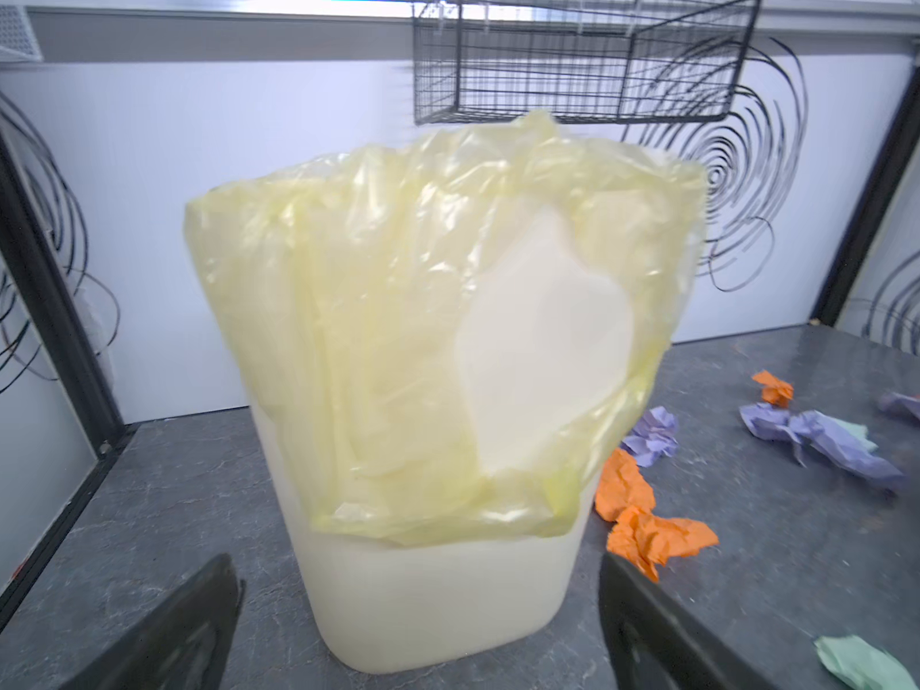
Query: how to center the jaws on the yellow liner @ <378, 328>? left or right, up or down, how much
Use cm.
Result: 1.2 to the left / 3.5 up
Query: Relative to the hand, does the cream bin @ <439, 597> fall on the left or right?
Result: right
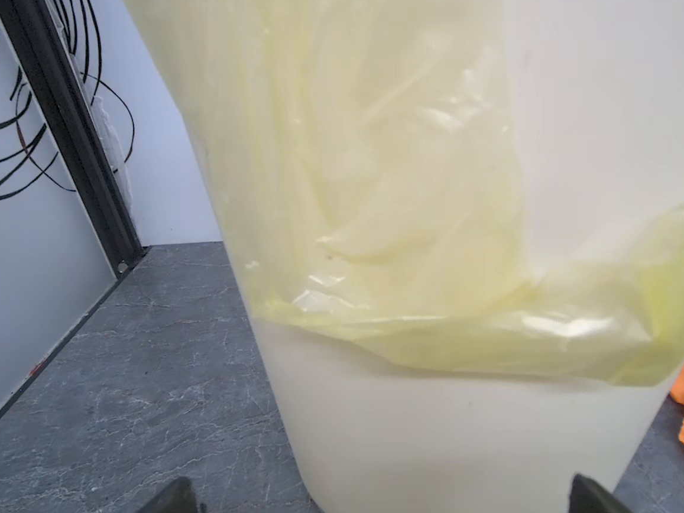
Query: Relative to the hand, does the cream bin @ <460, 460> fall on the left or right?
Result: right
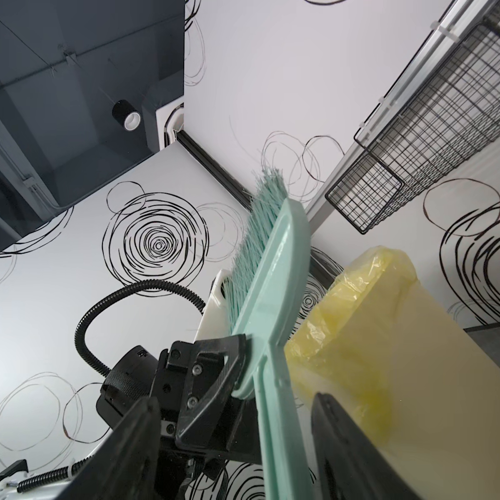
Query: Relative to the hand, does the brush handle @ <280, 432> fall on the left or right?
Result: right
